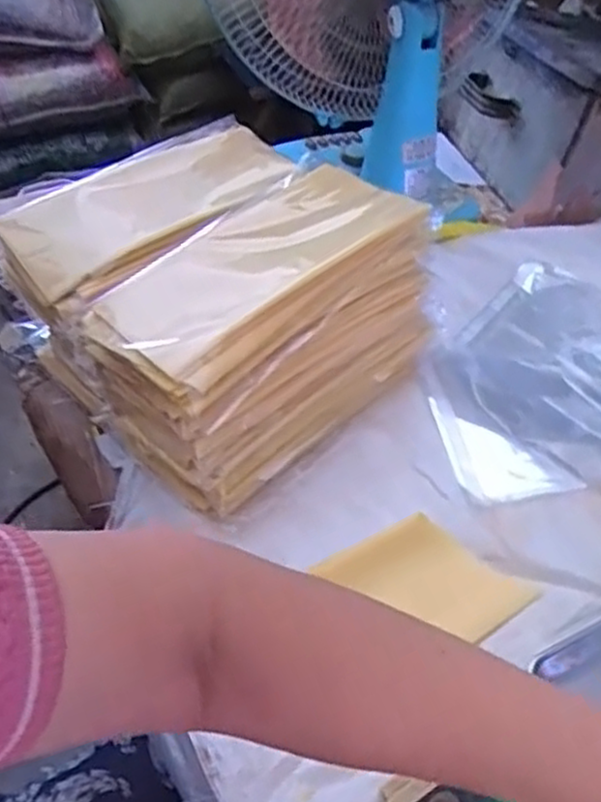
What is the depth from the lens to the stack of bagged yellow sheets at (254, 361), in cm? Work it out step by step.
Opposite edges: (126, 449), (427, 206)
Physical size parallel to the image plane ≈ 33.9 cm
Size in pixels = √((427 - 126)² + (449 - 206)²) = 387 px
Focal length ≈ 720 px
Depth = focal length · physical size / size in pixels = 720 · 33.9 / 387 = 63.1 cm
